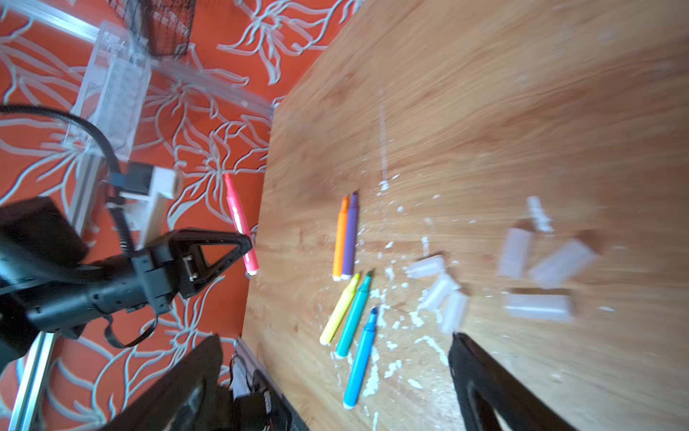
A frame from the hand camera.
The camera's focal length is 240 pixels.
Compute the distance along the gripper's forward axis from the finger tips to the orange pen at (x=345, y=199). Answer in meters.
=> about 0.295 m
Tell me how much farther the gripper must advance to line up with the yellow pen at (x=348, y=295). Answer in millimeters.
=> about 194 mm
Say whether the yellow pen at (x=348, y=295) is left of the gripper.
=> nope
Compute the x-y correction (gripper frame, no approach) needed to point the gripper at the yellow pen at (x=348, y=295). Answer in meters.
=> right by 0.013 m, down by 0.166 m
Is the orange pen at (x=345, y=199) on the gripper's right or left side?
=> right
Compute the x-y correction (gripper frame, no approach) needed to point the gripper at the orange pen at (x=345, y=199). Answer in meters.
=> right by 0.010 m, down by 0.073 m
